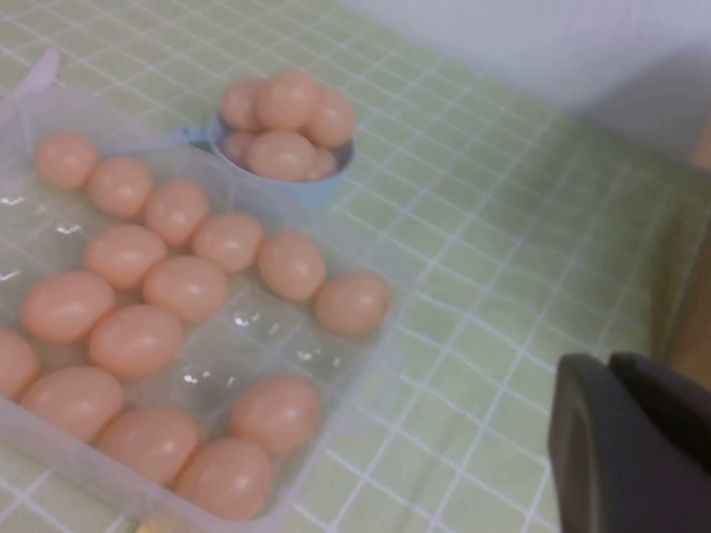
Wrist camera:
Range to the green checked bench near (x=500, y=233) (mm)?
Around 588 millimetres.
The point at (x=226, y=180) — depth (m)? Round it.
Around 0.50 metres.
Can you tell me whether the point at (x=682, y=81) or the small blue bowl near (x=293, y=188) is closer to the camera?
The small blue bowl near (x=293, y=188).
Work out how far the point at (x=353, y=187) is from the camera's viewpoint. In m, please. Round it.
Around 0.59 metres.
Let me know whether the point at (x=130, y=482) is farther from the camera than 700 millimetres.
No.
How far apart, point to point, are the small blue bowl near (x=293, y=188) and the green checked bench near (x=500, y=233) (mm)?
Around 196 millimetres.
